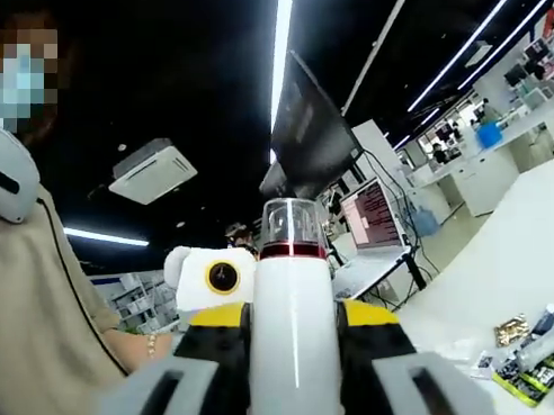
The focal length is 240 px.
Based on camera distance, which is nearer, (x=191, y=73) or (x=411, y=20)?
(x=191, y=73)

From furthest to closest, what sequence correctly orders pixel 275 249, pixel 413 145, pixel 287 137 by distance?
pixel 413 145 > pixel 287 137 > pixel 275 249

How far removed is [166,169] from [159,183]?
1.031ft

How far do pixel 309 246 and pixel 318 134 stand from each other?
1.908 feet

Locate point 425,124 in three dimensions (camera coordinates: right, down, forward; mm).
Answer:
(3465, -1963, 4540)

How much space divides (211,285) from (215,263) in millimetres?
17

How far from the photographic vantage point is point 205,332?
3.04 inches

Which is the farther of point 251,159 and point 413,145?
point 413,145

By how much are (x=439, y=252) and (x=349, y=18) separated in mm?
2860

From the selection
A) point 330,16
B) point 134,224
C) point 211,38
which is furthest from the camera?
point 134,224

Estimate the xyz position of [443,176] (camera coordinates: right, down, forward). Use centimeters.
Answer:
(220.7, -40.8, 257.9)

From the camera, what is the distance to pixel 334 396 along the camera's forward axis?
0.07 metres

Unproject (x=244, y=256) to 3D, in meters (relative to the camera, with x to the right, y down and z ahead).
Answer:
(-0.025, 0.039, 0.182)

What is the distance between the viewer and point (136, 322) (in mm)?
4359

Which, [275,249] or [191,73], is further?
[191,73]

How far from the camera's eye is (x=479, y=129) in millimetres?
1864

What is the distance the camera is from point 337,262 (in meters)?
1.69

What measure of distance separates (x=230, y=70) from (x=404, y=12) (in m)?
2.27

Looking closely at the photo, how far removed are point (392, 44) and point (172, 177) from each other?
3501 mm

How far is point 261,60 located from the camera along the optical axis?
202.8cm

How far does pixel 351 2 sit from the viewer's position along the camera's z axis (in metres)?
1.63

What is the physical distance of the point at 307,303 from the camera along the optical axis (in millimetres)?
93

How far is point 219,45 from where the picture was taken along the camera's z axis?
164.5cm
